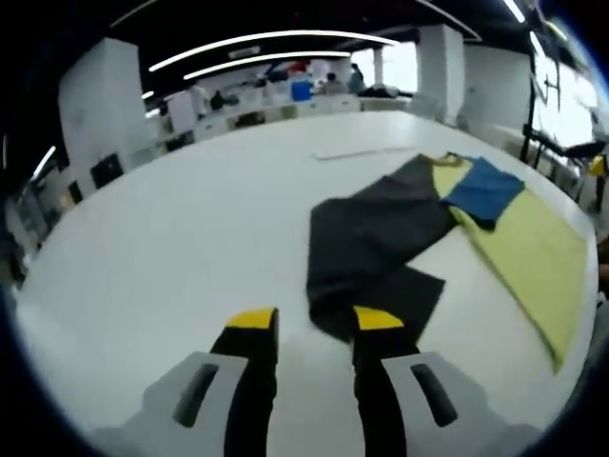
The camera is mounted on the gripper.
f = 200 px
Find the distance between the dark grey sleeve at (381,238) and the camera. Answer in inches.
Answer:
7.6 inches
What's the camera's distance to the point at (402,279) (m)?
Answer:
0.159 metres
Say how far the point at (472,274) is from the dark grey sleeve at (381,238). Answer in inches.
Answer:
4.1 inches
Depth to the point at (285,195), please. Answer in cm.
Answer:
29.0 centimetres
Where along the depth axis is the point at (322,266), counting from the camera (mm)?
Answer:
169 millimetres
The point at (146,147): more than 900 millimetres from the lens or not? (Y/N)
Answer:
Y
